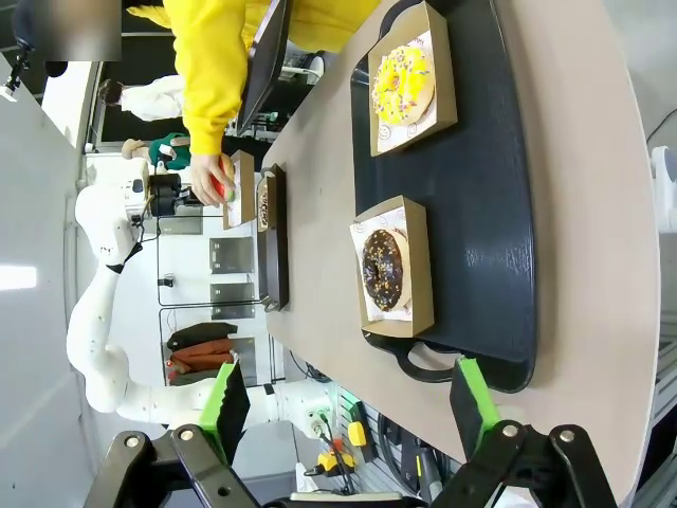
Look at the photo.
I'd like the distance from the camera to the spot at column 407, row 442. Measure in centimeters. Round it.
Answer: approximately 70 cm
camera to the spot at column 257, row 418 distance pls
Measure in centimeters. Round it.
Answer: approximately 103 cm
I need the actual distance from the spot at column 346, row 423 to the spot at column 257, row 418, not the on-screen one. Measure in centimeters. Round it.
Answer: approximately 26 cm
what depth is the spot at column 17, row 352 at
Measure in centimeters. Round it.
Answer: approximately 216 cm
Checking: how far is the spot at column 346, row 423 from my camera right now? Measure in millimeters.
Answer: approximately 997 mm
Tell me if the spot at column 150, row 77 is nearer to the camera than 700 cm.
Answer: yes
